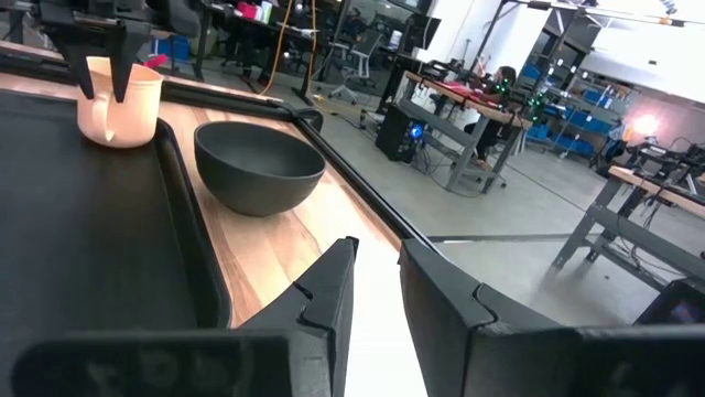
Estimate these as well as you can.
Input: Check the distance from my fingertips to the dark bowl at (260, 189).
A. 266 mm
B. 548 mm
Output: A.
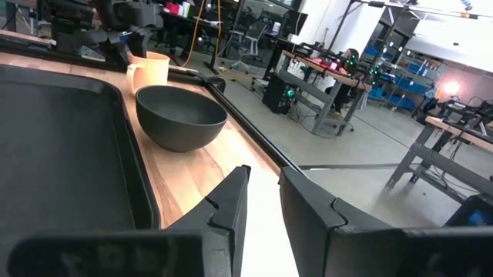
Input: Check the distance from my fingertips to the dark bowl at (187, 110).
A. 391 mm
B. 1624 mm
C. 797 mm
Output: A.
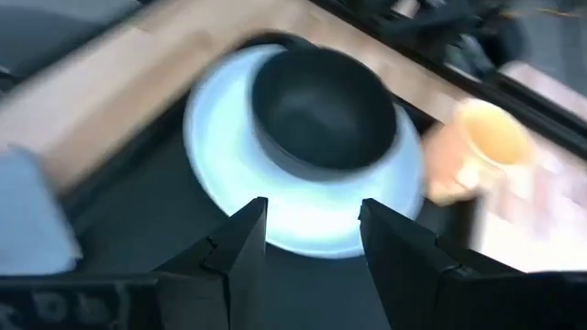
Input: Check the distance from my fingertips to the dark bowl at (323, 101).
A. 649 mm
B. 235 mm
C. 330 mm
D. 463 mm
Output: B.
